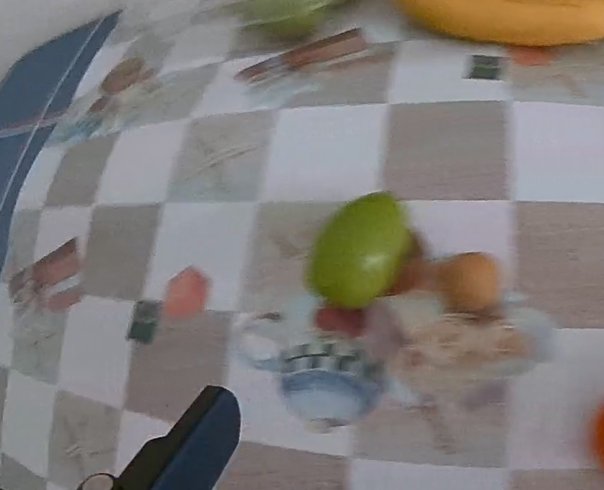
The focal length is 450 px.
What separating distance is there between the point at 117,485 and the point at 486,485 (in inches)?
5.62

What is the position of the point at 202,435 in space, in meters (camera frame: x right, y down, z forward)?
(-0.024, 0.041, 0.094)

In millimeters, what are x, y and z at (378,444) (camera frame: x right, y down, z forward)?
(29, 83, 174)

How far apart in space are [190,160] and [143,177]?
37mm

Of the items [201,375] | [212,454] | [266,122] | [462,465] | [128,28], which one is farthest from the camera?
[128,28]

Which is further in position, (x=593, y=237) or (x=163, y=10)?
(x=163, y=10)

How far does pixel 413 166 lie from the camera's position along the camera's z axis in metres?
0.218

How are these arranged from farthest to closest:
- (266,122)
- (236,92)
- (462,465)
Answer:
(236,92), (266,122), (462,465)

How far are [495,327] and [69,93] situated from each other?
0.426 meters

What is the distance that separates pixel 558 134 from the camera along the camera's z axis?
0.197 m

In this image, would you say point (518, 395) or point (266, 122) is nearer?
point (518, 395)

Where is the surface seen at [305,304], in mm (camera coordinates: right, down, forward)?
(1, 28, 212)

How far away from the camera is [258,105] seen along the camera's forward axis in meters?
0.274

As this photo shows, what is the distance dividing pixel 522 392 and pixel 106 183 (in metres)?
0.285

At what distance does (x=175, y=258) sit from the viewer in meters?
0.250

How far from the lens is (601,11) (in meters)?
0.192

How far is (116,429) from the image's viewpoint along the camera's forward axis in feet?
0.732

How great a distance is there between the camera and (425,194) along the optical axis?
0.210 metres

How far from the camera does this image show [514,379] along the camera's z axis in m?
0.164

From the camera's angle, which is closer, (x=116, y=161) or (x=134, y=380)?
(x=134, y=380)

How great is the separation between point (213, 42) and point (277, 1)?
9.3 cm

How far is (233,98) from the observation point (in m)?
0.285

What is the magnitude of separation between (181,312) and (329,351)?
8.7 centimetres
